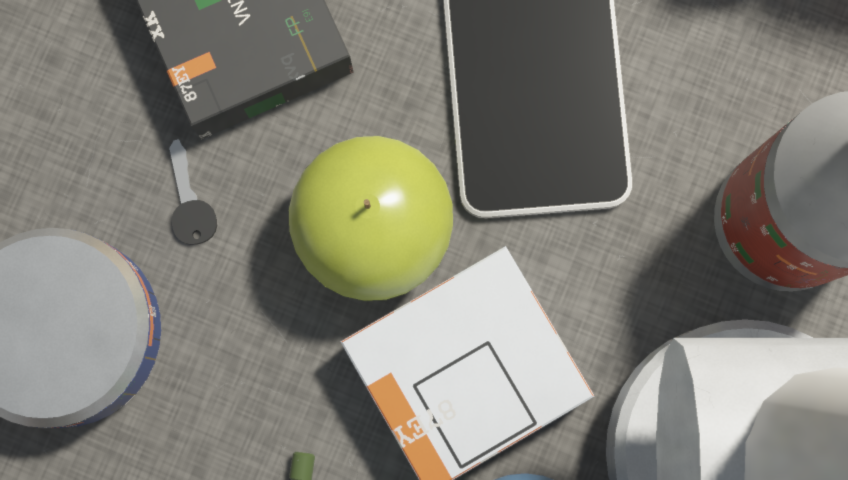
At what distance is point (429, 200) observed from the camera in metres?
0.547

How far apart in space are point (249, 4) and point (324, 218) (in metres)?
0.111

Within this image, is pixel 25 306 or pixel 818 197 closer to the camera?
pixel 818 197

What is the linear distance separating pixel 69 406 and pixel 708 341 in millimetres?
266

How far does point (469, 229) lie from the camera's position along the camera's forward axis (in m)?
0.602

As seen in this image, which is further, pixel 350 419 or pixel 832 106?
pixel 350 419

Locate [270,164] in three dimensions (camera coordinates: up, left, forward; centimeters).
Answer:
(3.4, 7.0, 60.7)

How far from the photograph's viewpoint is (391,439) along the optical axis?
59.0 centimetres

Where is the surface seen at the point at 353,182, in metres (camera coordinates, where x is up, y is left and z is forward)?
(0.023, 0.029, 0.541)

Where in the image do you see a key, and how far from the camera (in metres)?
[190,205], 0.601 metres

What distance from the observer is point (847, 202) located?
473mm

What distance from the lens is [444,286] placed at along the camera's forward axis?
0.569 metres

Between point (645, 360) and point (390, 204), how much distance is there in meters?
0.136

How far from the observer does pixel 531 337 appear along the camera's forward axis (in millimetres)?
566

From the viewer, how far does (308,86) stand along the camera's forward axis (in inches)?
23.65

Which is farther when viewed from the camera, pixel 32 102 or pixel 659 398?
pixel 32 102

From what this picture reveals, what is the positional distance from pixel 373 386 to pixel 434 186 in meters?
0.089

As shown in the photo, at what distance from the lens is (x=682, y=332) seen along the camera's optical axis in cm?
59.5
